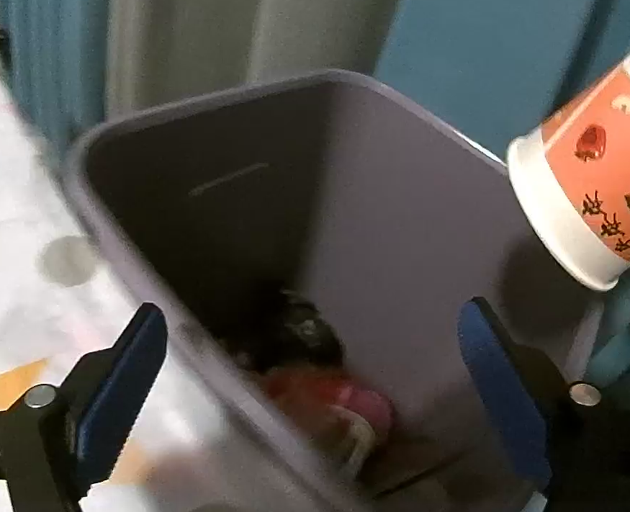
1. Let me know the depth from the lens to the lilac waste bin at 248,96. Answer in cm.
It's 24.5 cm away.
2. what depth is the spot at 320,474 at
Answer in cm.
About 11.0 cm.
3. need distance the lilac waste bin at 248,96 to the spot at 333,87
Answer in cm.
Best guess: 7.5 cm.
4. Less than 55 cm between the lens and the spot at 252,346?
yes
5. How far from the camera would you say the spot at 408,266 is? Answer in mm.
I'd estimate 346 mm.
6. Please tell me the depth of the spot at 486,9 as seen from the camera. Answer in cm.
About 22.4 cm.
